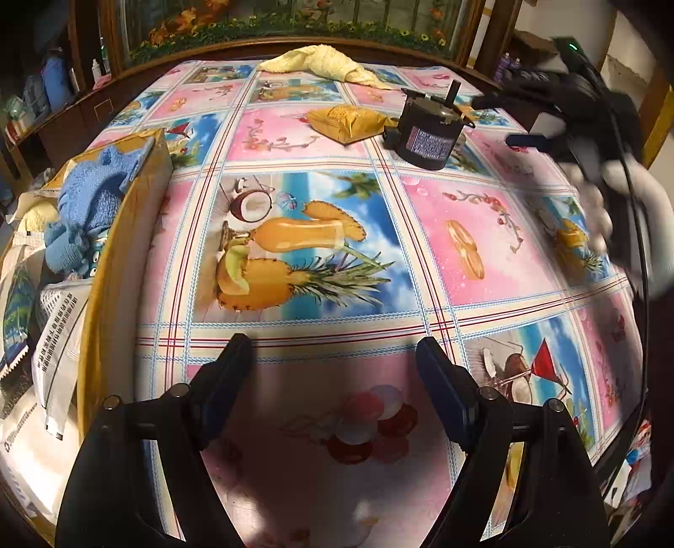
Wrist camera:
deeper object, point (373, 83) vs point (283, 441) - point (373, 83)
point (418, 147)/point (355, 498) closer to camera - point (355, 498)
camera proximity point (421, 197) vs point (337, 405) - point (337, 405)
